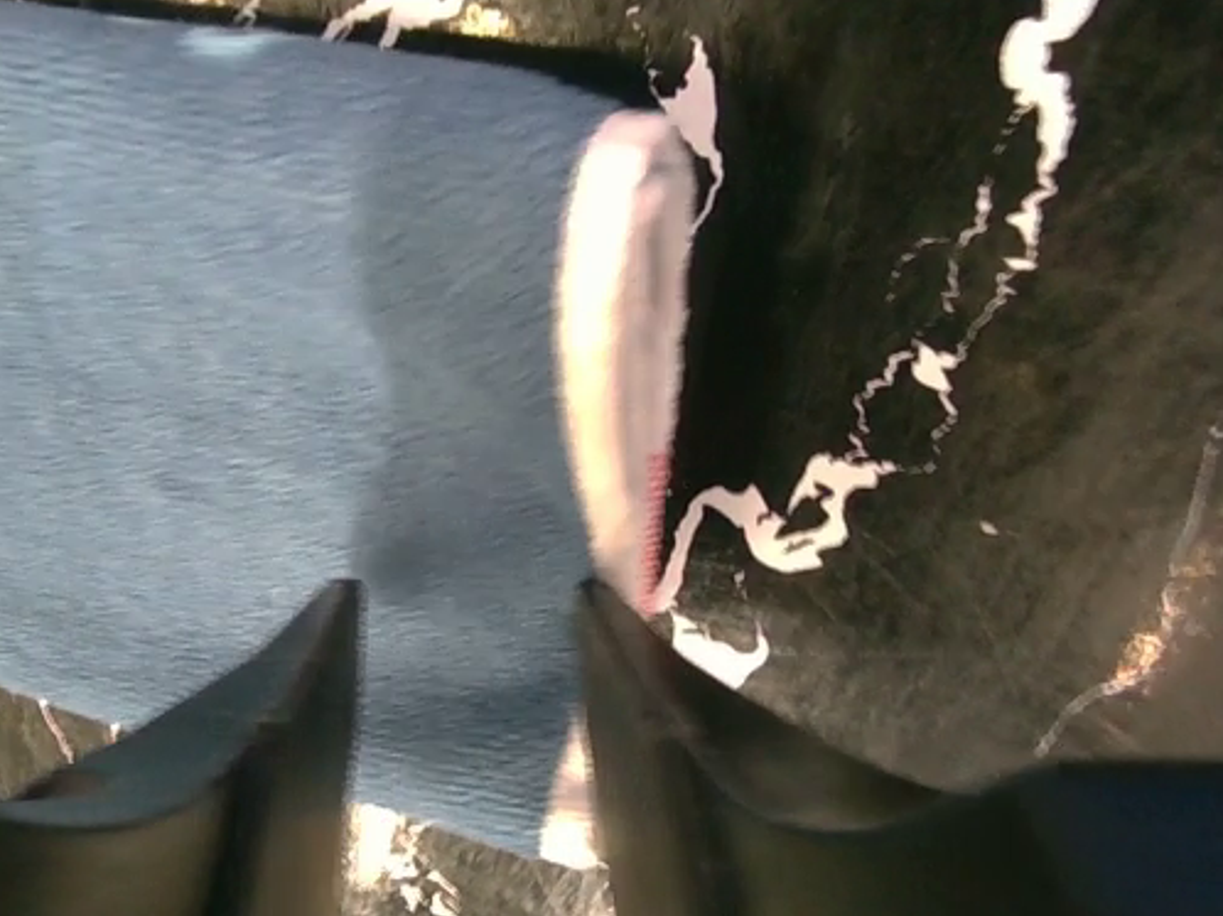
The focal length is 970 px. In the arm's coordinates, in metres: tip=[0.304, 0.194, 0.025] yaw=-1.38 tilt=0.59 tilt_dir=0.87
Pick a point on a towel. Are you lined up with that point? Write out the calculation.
Towel: pixel (106, 335)
Spot straight below the gripper: (467, 604)
Gap right in the image ≈ -0.057 m
Gap up in the image ≈ 0.039 m
Image right, in the arm's axes = (cos(yaw), sin(yaw)) = (cos(-1.38), sin(-1.38)) = (0.190, -0.982)
Image up, in the arm's axes = (-sin(yaw), cos(yaw)) = (0.982, 0.190)
Move = gap right × image right + gap up × image up = -0.057 × (0.190, -0.982) + 0.039 × (0.982, 0.190) = (0.027, 0.063) m
Target = tip + move = (0.304, 0.194) + (0.027, 0.063) = (0.331, 0.257) m
Length of the move = √(0.027² + 0.063²) = 0.069 m
Lined up (within 0.02 m)? 0.069 ≥ 0.02, so no
